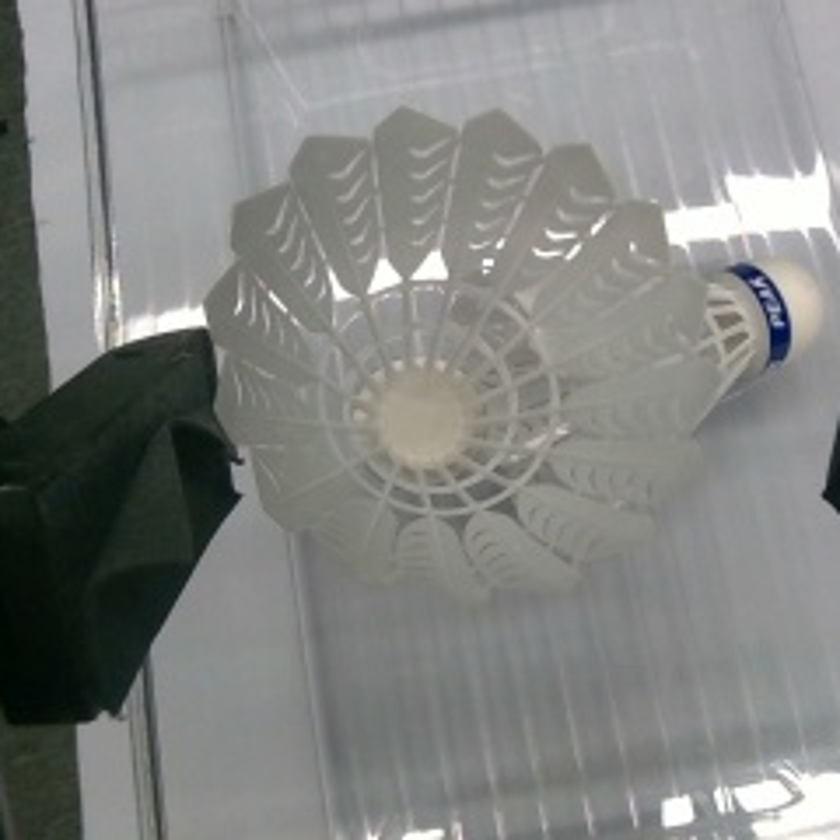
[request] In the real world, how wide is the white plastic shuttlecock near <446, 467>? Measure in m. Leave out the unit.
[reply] 0.073
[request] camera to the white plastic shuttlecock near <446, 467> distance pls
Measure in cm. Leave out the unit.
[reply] 10.8
